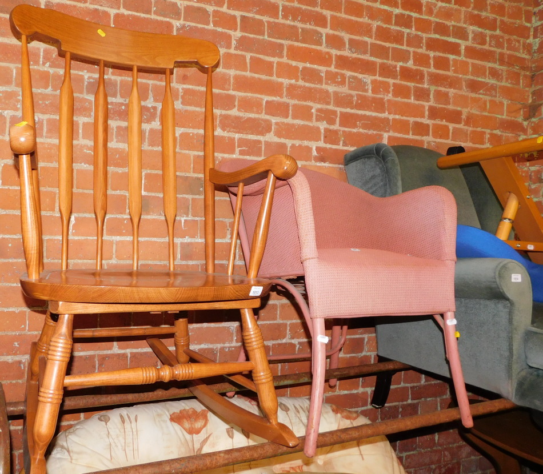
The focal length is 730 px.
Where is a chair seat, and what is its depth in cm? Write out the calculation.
Position in the image: (140, 286)
Edge pixels: (22, 286), (269, 288)
Apparent size = √((269 − 22)² + (288 − 286)²) = 247 px
Actual size ≈ 58.1 cm
Distance = focal length × actual size / apparent size = 730 × 58.1 / 247 = 171.7 cm
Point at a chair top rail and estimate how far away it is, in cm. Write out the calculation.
Position in the image: (112, 41)
Edge pixels: (10, 19), (217, 61)
Apparent size = √((217 − 10)² + (61 − 19)²) = 211 px
Actual size ≈ 62.7 cm
Distance = focal length × actual size / apparent size = 730 × 62.7 / 211 = 216.9 cm
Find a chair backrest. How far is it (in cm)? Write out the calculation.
Position in the image: (108, 121)
Edge pixels: (108, 28), (115, 263)
Apparent size = √((115 − 108)² + (263 − 28)²) = 235 px
Actual size ≈ 70.7 cm
Distance = focal length × actual size / apparent size = 730 × 70.7 / 235 = 219.6 cm
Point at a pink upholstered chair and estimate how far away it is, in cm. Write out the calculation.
Position in the image: (359, 260)
Edge pixels: (224, 162), (471, 418)
Apparent size = √((471 − 224)² + (418 − 162)²) = 356 px
Actual size ≈ 97.3 cm
Distance = focal length × actual size / apparent size = 730 × 97.3 / 356 = 199.5 cm
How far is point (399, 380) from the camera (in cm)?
279.6
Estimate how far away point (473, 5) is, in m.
2.956
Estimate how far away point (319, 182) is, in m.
2.359
